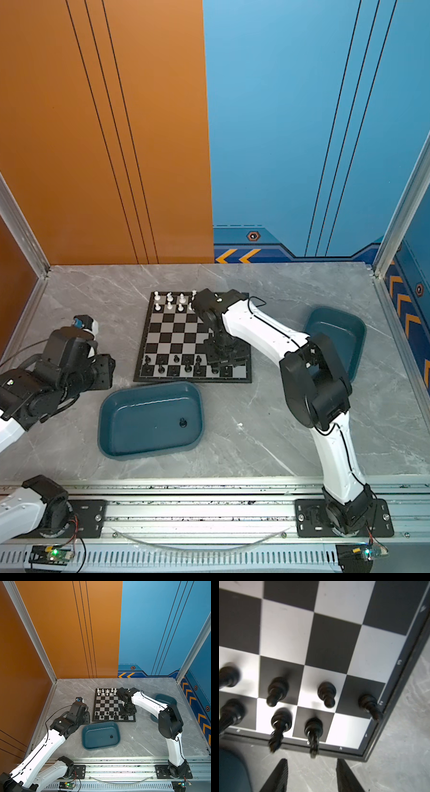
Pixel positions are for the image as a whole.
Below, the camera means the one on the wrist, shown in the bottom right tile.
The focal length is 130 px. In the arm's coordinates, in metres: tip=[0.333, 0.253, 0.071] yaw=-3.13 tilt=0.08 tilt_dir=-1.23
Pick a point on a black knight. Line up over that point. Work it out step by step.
Black knight: at (313, 732)
Going straight down, the gripper lands at: (310, 754)
Offset right in the picture ≈ 0.002 m
Offset up in the picture ≈ 0.006 m
Picture right, in the arm's axes = (cos(yaw), sin(yaw)) = (cos(-3.13), sin(-3.13)) = (-1.000, -0.012)
Picture up, in the arm's axes = (-sin(yaw), cos(yaw)) = (0.012, -1.000)
Move = offset right × picture right + offset up × picture up = 0.002 × (-1.000, -0.012) + 0.006 × (0.012, -1.000) = (-0.002, -0.006) m
New position = tip + move = (0.333, 0.253) + (-0.002, -0.006) = (0.331, 0.247) m
Length of the move = √((-0.002)² + (-0.006)²) = 0.006 m
Lined up before the move (within 0.02 m)? 0.006 < 0.02, so yes
